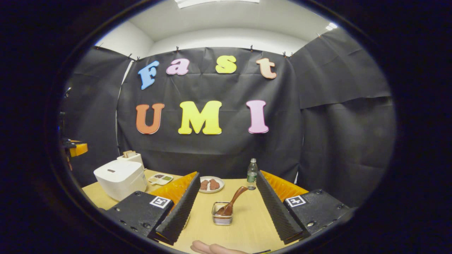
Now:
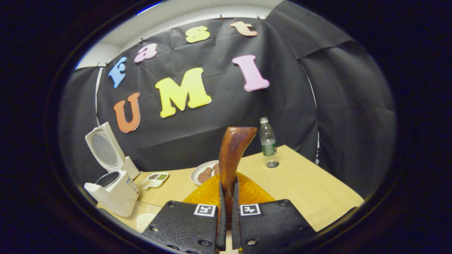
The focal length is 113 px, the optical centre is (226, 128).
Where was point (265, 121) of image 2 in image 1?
[254, 161]
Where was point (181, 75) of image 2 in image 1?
[203, 103]
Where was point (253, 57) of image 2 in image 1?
[263, 103]
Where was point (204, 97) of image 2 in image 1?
[216, 128]
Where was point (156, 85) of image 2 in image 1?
[181, 104]
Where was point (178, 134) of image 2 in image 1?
[187, 150]
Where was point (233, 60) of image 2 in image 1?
[247, 103]
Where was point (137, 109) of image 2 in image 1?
[159, 118]
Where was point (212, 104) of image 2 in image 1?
[221, 135]
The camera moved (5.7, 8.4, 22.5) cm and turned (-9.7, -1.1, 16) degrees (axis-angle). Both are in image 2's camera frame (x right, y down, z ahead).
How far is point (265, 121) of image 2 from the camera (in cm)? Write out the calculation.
Match in image 1: (254, 161)
Lens distortion: too large to triangulate
Depth ≈ 41.9 cm
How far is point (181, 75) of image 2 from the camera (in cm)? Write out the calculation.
Match in image 1: (203, 103)
Lens distortion: too large to triangulate
Depth ≈ 65.2 cm
